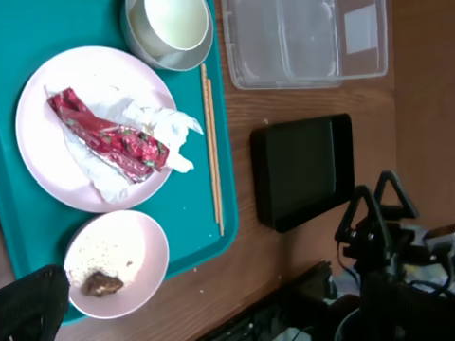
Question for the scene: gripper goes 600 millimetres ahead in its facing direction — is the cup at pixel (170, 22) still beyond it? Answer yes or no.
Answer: no
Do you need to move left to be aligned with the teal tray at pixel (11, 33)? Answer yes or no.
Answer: yes
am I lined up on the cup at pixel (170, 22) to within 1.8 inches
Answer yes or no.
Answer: no
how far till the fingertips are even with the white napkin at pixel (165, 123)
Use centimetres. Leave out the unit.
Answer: 27.9
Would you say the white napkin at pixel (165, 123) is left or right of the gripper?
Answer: left
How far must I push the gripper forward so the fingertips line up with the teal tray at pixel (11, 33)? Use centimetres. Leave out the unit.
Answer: 26.1
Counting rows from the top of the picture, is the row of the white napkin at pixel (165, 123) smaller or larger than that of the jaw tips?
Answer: smaller
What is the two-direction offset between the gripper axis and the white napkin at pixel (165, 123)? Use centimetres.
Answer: left: 5.9 / down: 3.7
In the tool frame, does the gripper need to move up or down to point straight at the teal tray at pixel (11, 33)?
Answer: up
